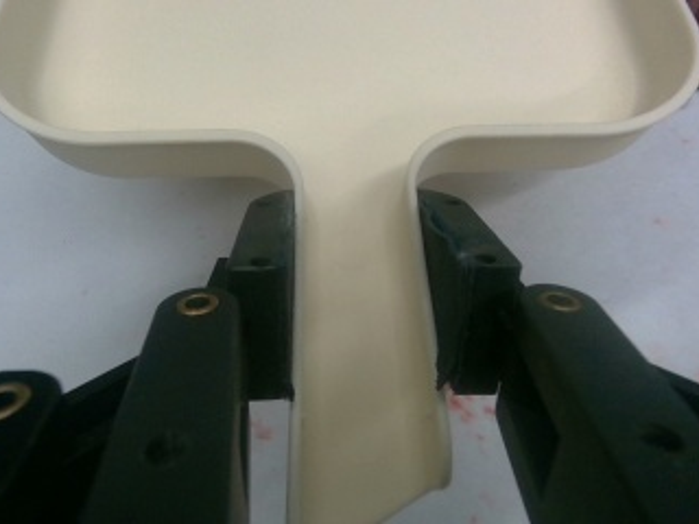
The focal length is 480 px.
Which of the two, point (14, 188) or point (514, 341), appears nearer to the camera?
point (514, 341)

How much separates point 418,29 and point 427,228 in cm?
7.8

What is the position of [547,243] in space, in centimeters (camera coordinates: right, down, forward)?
(6.9, -0.6, 16.8)

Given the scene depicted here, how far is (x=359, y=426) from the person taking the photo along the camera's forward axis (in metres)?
0.091

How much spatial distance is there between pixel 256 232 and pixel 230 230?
0.100 meters

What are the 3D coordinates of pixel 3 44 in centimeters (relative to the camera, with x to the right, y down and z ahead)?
(-8.2, -5.1, 10.8)

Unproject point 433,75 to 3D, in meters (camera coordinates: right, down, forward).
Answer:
(0.023, -0.051, 0.130)

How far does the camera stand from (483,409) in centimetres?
14.7

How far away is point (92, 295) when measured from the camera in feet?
0.552

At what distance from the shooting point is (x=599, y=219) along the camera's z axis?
0.171 meters

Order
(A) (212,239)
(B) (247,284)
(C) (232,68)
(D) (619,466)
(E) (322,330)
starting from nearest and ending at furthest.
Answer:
(D) (619,466), (B) (247,284), (E) (322,330), (C) (232,68), (A) (212,239)

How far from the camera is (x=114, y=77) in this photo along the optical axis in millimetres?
130

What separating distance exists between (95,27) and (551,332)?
14.8 centimetres

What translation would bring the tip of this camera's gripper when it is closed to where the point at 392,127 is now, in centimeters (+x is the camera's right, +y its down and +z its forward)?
(1.1, -3.0, 1.4)

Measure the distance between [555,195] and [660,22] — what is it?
0.066m

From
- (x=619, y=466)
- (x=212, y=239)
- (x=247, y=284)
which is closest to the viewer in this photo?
(x=619, y=466)

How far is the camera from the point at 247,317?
0.229 ft

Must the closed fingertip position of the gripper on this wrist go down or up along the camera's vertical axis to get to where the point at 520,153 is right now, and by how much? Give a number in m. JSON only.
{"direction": "up", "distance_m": 0.019}

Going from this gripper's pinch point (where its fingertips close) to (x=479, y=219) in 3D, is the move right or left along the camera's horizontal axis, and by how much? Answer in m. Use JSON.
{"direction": "right", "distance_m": 0.023}

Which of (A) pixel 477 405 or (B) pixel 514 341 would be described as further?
(A) pixel 477 405

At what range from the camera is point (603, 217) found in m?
0.172

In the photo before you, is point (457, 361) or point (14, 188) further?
point (14, 188)

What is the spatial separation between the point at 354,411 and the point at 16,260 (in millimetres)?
155

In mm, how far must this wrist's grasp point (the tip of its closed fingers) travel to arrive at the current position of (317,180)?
18

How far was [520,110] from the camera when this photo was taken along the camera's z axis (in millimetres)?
125

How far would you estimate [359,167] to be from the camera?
11.6cm

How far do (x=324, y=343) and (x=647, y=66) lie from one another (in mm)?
107
